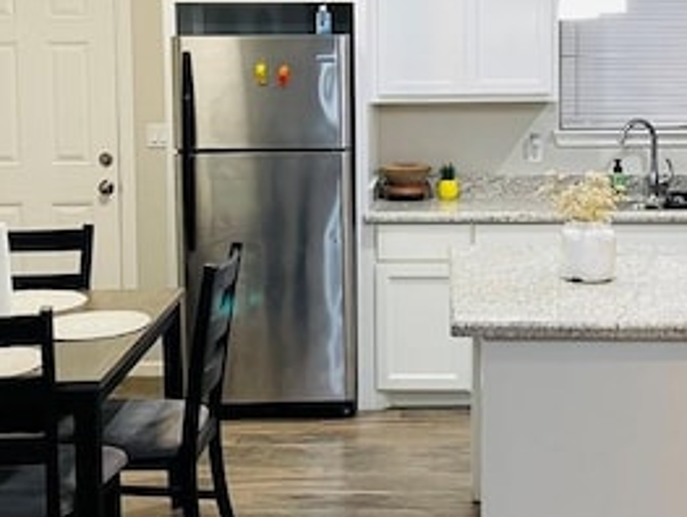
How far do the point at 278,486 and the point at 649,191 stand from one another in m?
2.21

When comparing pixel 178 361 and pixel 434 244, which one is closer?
pixel 178 361

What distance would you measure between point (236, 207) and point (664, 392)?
2379 millimetres

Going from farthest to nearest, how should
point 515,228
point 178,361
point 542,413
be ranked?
point 515,228, point 178,361, point 542,413

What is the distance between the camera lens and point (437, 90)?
5.12 meters

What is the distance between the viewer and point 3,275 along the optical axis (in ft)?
11.1

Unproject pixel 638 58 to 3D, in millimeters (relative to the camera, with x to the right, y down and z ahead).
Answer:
(1384, -936, 5400)

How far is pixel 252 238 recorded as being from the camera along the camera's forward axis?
4929mm

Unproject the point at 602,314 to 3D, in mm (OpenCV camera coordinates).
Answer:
(658, 141, 2983)

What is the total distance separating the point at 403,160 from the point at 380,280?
0.78 m

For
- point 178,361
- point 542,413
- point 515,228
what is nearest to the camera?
point 542,413

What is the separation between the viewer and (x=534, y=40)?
16.6ft

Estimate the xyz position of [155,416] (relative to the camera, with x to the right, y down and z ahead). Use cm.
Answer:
(-56, 47, 361)

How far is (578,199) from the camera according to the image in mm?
3356

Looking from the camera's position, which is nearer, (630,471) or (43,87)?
(630,471)

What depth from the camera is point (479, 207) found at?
16.9 feet

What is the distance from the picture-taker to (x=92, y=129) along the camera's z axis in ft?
17.8

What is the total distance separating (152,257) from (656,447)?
308 centimetres

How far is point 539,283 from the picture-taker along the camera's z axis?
3.40 meters

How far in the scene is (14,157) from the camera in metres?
5.46

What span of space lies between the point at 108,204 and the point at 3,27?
3.07ft

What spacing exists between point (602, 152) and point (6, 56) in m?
2.78

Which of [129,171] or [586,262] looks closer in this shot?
[586,262]
